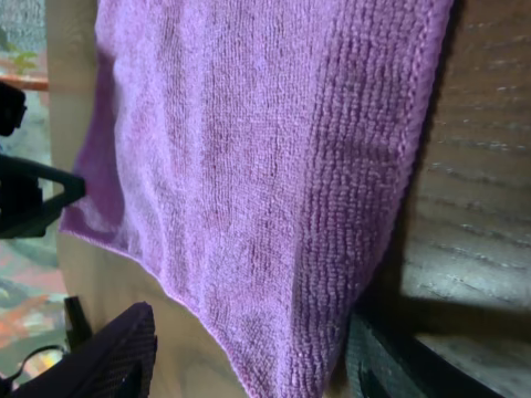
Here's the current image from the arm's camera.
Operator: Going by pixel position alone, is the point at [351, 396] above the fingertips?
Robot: no
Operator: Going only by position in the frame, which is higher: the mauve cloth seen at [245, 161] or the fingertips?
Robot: the mauve cloth seen at [245, 161]
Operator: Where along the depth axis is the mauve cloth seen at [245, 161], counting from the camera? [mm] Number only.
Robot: 131
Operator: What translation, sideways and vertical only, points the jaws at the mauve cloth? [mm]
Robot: left 1, up 28
